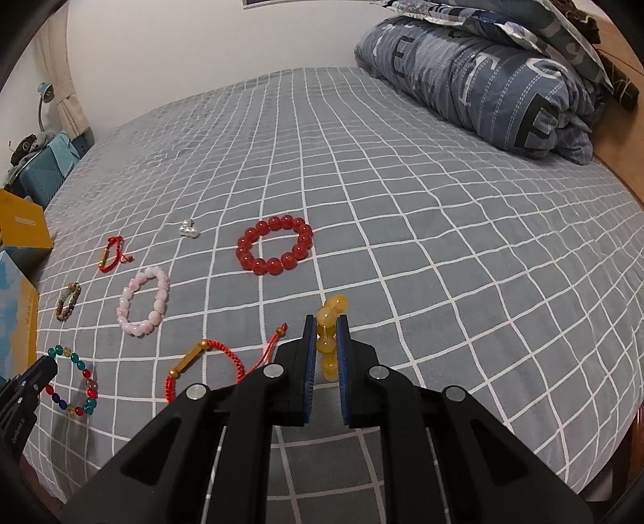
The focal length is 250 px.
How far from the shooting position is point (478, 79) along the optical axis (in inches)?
12.89

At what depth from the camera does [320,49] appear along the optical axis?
78.8 cm

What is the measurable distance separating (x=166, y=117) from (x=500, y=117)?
110.2 cm

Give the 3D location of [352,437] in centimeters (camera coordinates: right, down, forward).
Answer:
(1.4, 10.7, 12.4)

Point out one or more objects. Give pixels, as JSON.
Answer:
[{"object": "yellow bead bracelet", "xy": [328, 335]}, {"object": "suitcase", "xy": [44, 169]}]

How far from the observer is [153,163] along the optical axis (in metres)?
0.475

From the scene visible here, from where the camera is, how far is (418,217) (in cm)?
24.8

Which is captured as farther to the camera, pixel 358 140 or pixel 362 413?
pixel 358 140

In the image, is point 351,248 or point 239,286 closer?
point 239,286

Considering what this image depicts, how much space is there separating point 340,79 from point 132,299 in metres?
0.944

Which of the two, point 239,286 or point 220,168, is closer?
point 239,286

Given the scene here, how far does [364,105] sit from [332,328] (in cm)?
69.2

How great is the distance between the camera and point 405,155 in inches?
13.89

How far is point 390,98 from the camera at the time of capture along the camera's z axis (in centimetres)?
65.5

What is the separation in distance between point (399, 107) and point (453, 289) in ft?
2.050

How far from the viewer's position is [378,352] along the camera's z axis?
0.163 metres

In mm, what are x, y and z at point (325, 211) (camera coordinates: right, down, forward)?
(-4, -56, 264)

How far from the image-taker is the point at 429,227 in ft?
0.779
